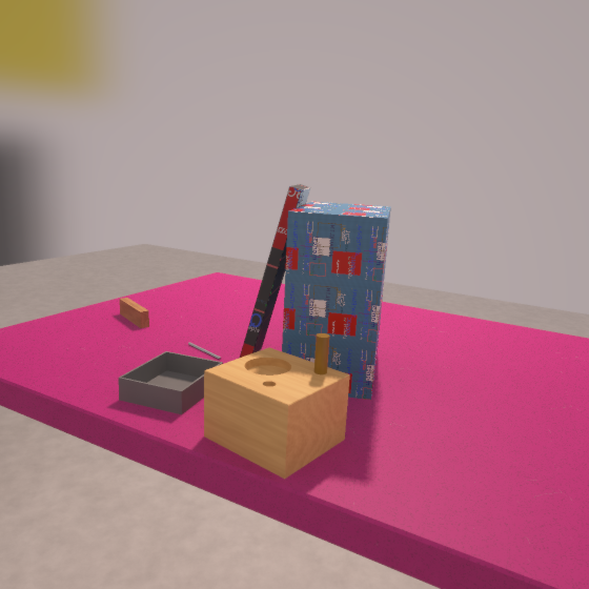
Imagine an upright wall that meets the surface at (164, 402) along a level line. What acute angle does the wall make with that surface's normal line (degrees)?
Roughly 90°.

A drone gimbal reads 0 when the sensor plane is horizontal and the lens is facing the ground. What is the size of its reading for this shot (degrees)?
Roughly 76°.

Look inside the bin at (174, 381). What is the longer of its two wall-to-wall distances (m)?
Roughly 0.070 metres.

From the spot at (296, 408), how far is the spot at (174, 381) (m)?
Roughly 0.191 metres.

